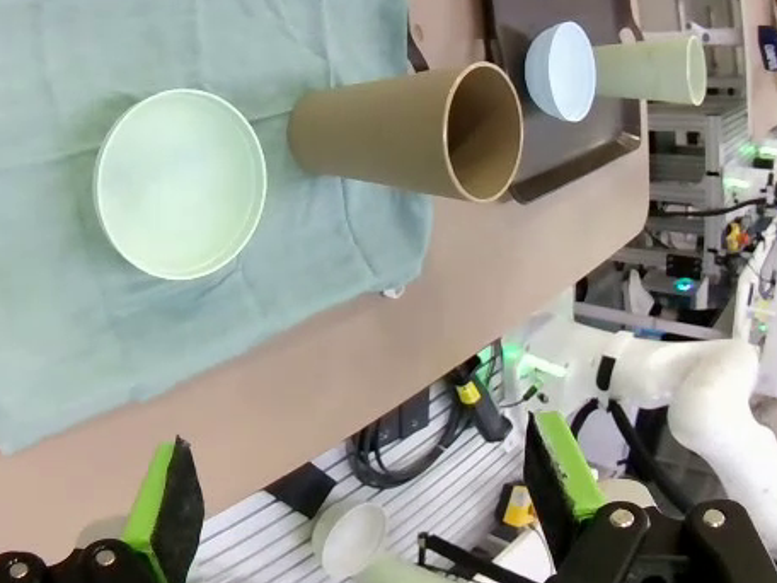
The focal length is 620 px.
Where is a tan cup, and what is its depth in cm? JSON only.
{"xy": [438, 130], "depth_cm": 34.2}
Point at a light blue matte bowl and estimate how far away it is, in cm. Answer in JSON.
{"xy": [561, 62], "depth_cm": 66.4}
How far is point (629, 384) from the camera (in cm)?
86.1
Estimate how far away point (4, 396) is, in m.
0.342
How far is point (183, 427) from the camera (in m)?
0.464
